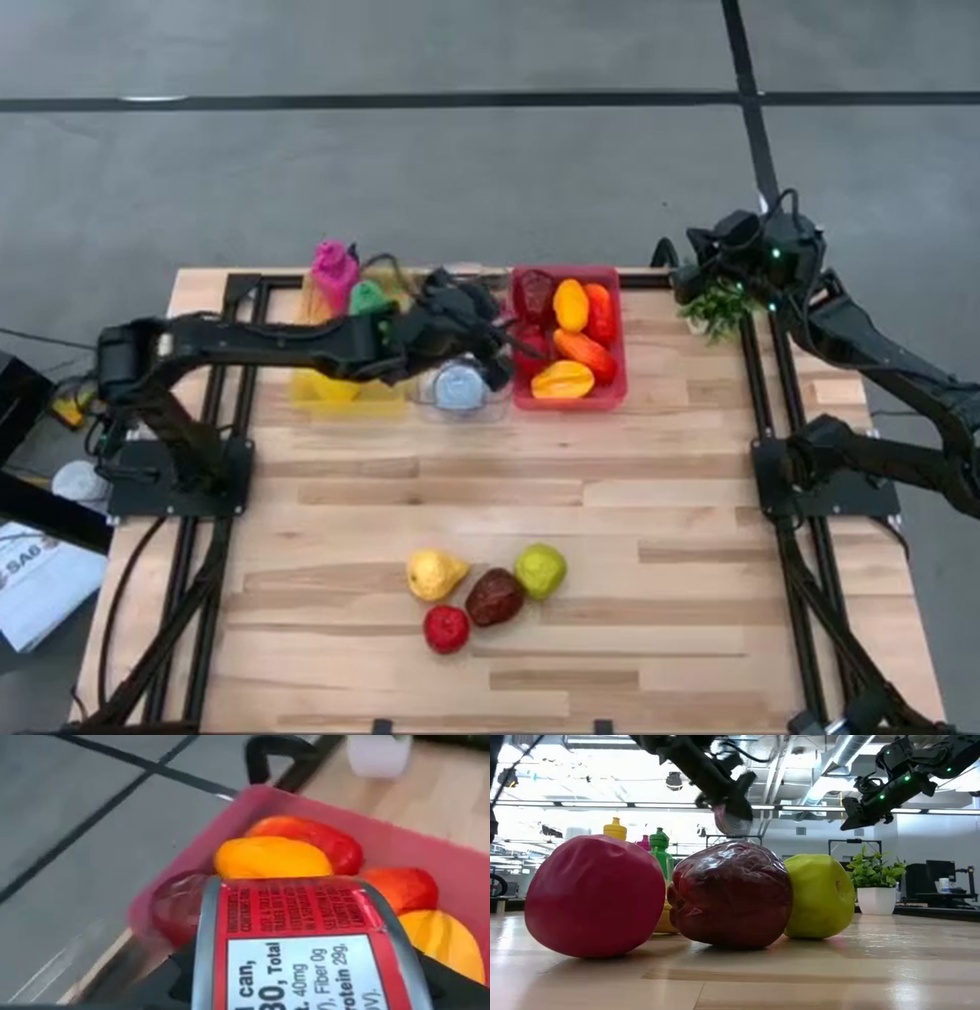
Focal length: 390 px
From the camera, the point at (99, 832) is more distant than the point at (45, 910) by 0.276 m.
The depth at the point at (263, 813) is 0.386 m.
From the viewpoint, the point at (140, 946) is farther than the point at (337, 974) by approximately 0.286 m.
In camera coordinates, the point at (265, 844) has a depth of 0.303 m.
Taking depth into account, the point at (140, 946) and the point at (99, 832) are 1.678 m apart.
The z-distance from the camera to the point at (449, 819) is 0.398 m.
Going straight from the point at (337, 974) to the point at (265, 844) covers 0.238 m.
